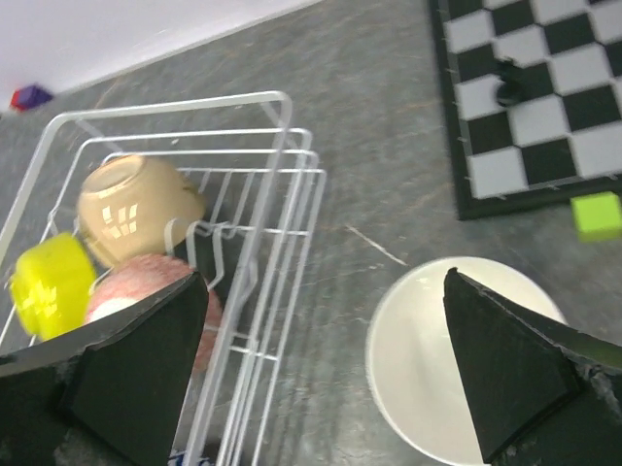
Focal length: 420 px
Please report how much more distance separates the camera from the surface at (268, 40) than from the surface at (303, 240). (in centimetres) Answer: 12
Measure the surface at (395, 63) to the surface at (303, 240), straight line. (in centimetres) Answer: 20
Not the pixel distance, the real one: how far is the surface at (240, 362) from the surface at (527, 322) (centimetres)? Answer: 33
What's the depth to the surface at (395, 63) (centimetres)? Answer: 42
